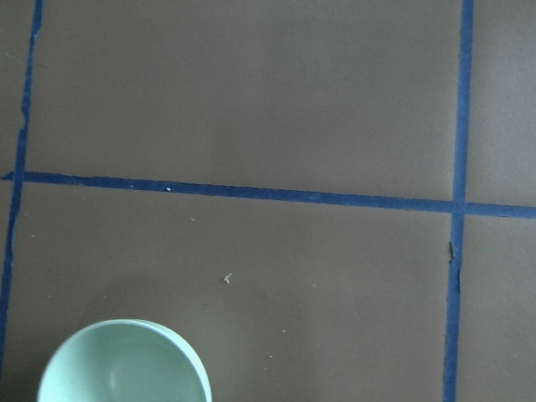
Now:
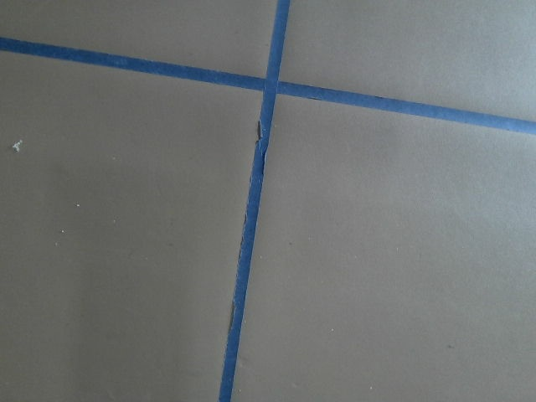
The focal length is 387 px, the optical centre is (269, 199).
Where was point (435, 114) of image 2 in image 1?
out of view
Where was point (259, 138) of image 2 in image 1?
[452, 258]
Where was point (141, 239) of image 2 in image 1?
[344, 362]
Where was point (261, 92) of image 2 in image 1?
[449, 214]
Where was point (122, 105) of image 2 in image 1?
[319, 235]
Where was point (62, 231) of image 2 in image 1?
[269, 357]
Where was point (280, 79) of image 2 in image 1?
[466, 200]
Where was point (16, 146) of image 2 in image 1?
[226, 278]
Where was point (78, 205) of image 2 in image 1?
[283, 331]
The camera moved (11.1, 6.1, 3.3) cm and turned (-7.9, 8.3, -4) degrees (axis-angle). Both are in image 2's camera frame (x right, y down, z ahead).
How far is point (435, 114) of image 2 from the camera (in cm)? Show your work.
Match in image 1: out of view, so can't triangulate
Depth ≈ 32.1 cm
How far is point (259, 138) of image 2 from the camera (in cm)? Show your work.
Match in image 1: (452, 258)
Lens distortion: small
Corrected for the turn = (452, 258) rotated by (7.9, -8.3, 4) degrees = (383, 212)
Parallax in x = 383 - 259 = 124 px
Pixels from centre = 383 - 269 = 114 px
Depth = (focal length · move right - pixels from centre · move ahead) / parallax = (387 · 11.1 - 114 · 3.3) / 124 = (4295.7 - 376.2) / 124 = 3919.5 / 124 = 31.6 cm
